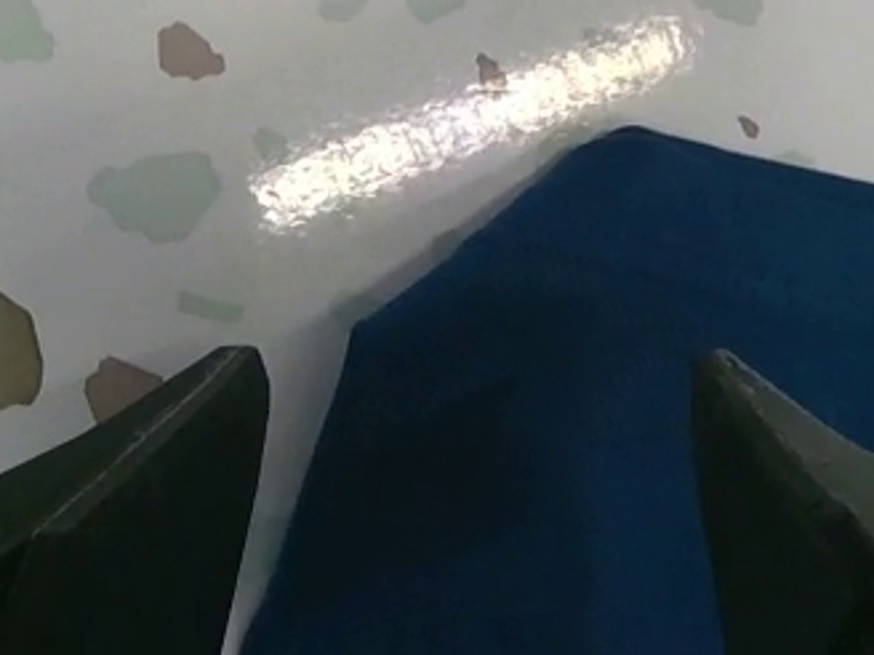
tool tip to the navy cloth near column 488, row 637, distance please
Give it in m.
It measures 0.061 metres.

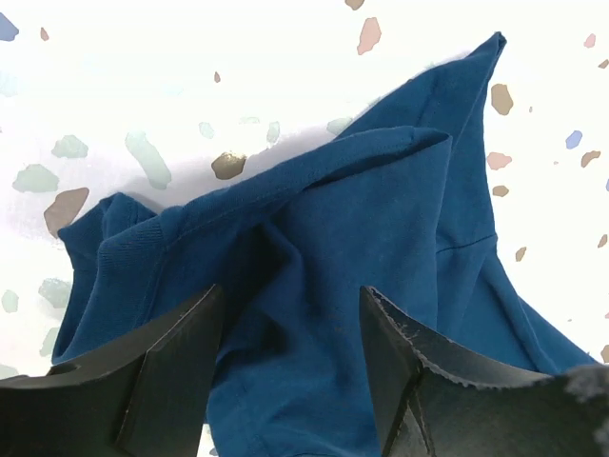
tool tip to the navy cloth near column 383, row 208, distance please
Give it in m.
It measures 0.064 metres.

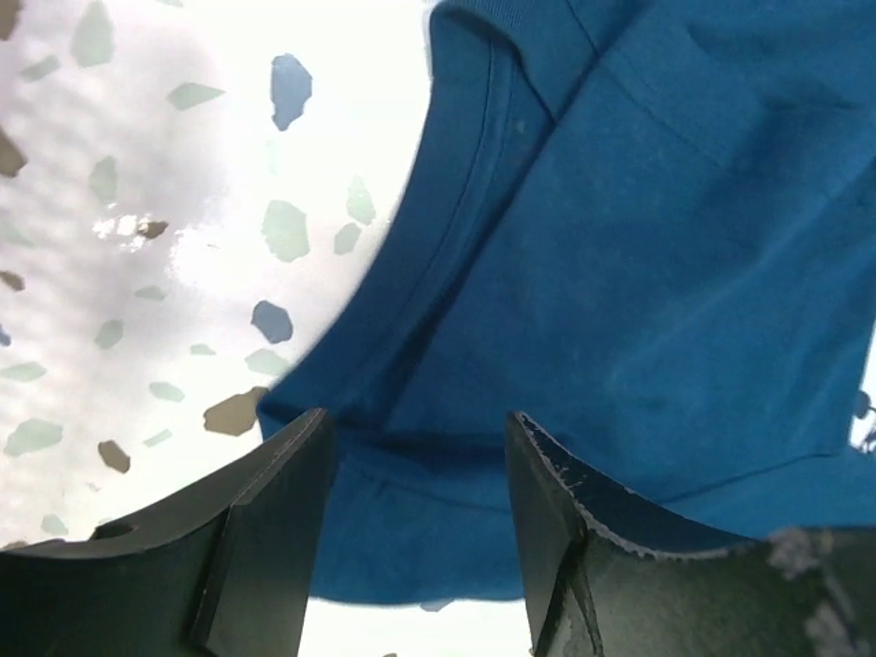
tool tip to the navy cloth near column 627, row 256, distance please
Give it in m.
It measures 0.099 metres.

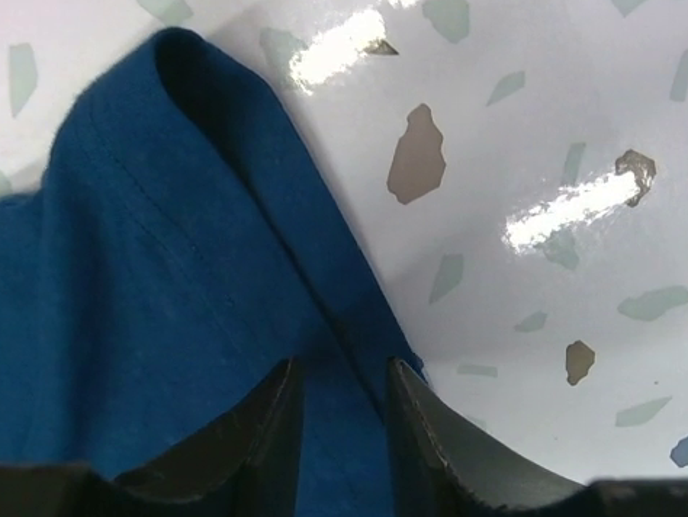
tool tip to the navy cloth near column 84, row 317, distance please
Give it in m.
It measures 0.070 metres.

